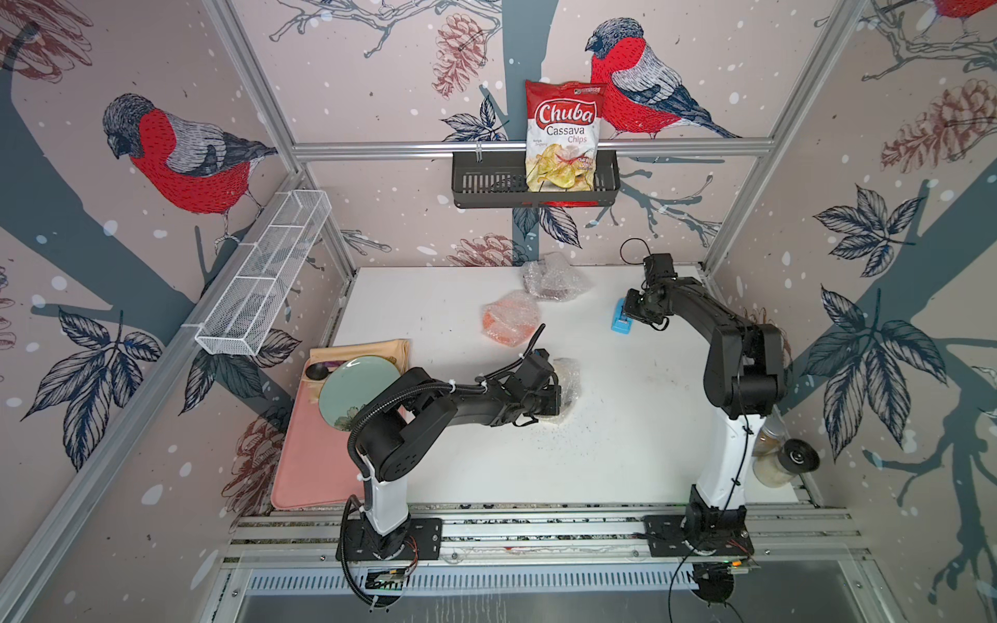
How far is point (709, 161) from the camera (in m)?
0.99
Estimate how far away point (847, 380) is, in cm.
77.5
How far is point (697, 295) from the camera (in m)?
0.70
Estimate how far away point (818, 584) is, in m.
0.71
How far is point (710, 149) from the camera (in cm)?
93.6
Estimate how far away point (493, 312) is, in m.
1.04
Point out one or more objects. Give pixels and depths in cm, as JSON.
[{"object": "pink plastic tray", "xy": [304, 481], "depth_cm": 81.5}, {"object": "Chuba cassava chips bag", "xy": [562, 152], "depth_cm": 87.3}]
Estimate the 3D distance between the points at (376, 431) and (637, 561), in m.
0.58
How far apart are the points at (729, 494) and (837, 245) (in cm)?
55.9
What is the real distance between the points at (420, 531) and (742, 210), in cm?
115.3
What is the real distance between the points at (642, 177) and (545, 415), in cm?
68.5
